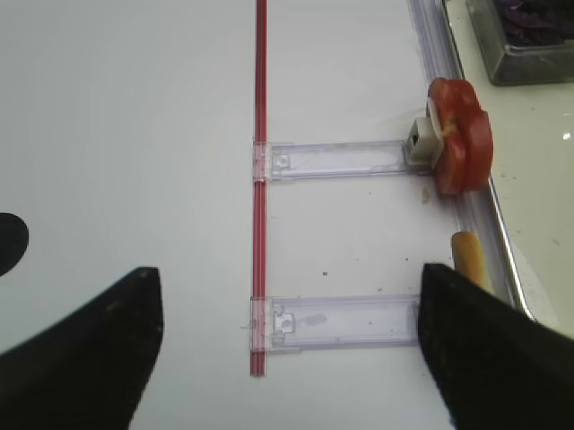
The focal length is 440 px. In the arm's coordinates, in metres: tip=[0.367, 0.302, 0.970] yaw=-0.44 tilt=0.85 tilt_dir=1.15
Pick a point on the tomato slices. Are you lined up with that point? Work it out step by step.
Tomato slices: at (462, 148)
Spot straight below the gripper: (294, 371)
Offset right in the picture ≈ 0.121 m
Offset up in the picture ≈ 0.142 m
Picture right, in the arm's axes = (cos(yaw), sin(yaw)) = (cos(-0.44), sin(-0.44)) = (0.905, -0.426)
Picture up, in the arm's axes = (-sin(yaw), cos(yaw)) = (0.426, 0.905)
Move = offset right × picture right + offset up × picture up = 0.121 × (0.905, -0.426) + 0.142 × (0.426, 0.905) = (0.170, 0.077) m
Goal = tip + move = (0.367, 0.302) + (0.170, 0.077) = (0.537, 0.379) m
Length of the move = √(0.170² + 0.077²) = 0.187 m
Lined up (within 0.02 m)? 0.187 ≥ 0.02, so no
